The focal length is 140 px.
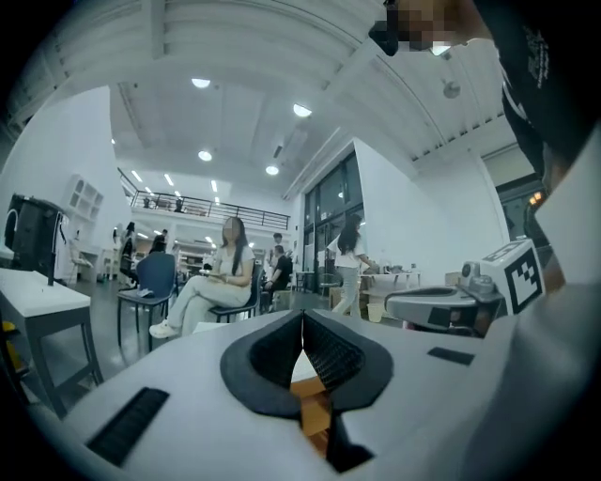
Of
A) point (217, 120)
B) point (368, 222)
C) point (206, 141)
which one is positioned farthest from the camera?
point (206, 141)

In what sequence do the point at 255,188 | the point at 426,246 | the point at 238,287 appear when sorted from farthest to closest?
the point at 255,188 → the point at 426,246 → the point at 238,287

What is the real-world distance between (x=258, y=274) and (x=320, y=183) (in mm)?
4959

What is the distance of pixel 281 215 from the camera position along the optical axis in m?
6.646

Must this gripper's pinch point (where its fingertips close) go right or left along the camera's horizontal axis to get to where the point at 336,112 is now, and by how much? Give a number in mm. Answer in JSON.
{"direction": "right", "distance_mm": 383}

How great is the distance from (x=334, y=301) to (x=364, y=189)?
2530mm

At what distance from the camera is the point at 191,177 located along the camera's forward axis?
499.1 cm

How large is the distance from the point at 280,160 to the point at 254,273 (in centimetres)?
511.3

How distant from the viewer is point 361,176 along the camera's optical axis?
10.378 feet

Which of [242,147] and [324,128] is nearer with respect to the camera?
[324,128]

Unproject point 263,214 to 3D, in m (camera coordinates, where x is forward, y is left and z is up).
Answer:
(6.286, 1.633, 1.113)

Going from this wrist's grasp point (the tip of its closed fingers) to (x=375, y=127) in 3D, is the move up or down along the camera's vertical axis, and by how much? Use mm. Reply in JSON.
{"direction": "up", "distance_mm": 1440}

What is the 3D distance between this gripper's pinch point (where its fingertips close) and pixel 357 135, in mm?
1991

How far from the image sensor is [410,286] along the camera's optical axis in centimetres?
168.3

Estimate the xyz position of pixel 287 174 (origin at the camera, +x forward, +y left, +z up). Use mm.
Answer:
(5948, 509, 2879)

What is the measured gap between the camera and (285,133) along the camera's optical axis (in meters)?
4.004

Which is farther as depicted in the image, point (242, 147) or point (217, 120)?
point (242, 147)

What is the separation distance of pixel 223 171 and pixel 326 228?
5068mm

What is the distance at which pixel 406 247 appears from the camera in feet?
6.775

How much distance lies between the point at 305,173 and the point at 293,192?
1.320m

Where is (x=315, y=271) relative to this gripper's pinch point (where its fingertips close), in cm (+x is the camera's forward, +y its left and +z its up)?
(473.7, -54.0, -109.6)

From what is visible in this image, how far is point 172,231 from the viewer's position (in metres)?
4.361

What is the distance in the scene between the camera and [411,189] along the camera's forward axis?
2.010 meters

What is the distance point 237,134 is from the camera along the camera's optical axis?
415.7 cm

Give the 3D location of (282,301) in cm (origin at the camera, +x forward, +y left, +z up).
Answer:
(257.6, 32.8, -119.0)

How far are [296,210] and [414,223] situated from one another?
16.254ft

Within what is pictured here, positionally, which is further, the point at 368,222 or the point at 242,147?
the point at 242,147
